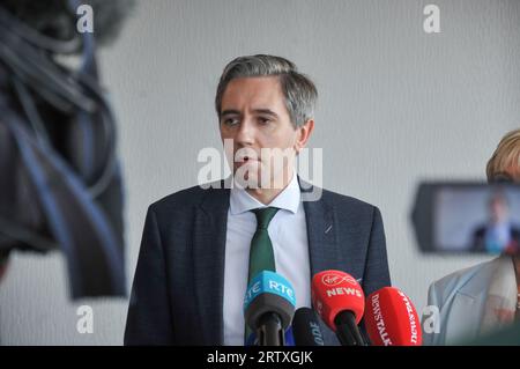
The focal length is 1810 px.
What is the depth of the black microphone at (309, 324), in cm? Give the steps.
Opposite edges: (307, 307), (307, 345)
Actual size across the view ≈ 5.5 cm
Size in pixels = 345 - 307 = 38 px
Distance from the camera = focal length × actual size / size in pixels = 1810 × 5.5 / 38 = 262.0 cm
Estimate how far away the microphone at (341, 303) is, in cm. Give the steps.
Opposite edges: (341, 271), (341, 345)
Actual size across the view ≈ 10.9 cm
Size in pixels = 345 - 271 = 74 px
Distance from the camera = focal length × actual size / size in pixels = 1810 × 10.9 / 74 = 266.6 cm
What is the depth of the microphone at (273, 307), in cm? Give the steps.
Opposite edges: (268, 270), (268, 345)
Actual size across the view ≈ 10.7 cm
Size in pixels = 345 - 270 = 75 px
Distance from the camera = focal length × actual size / size in pixels = 1810 × 10.7 / 75 = 258.2 cm
